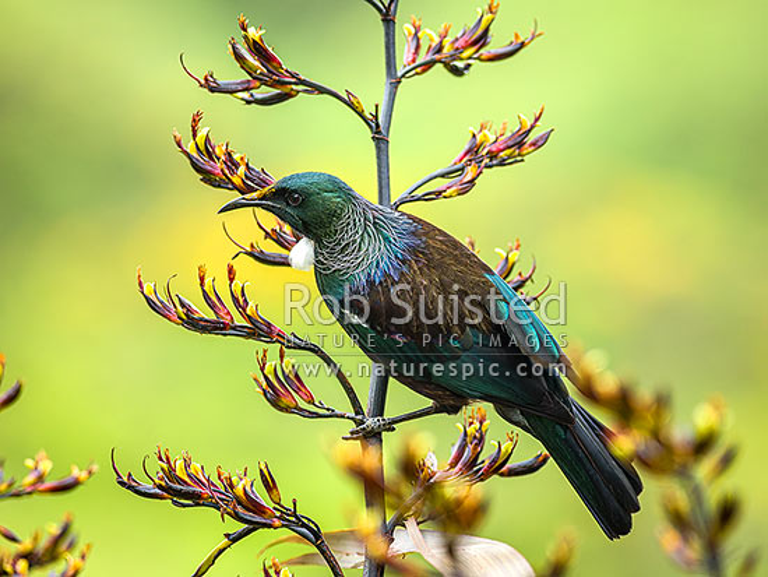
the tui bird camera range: 30.2 inches
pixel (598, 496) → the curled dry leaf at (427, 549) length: 4.7 inches
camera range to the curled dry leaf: 26.6 inches
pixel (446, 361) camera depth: 30.2 inches
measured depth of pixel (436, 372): 30.2 inches
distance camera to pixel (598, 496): 29.4 inches
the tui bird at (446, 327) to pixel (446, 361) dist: 0.7 inches
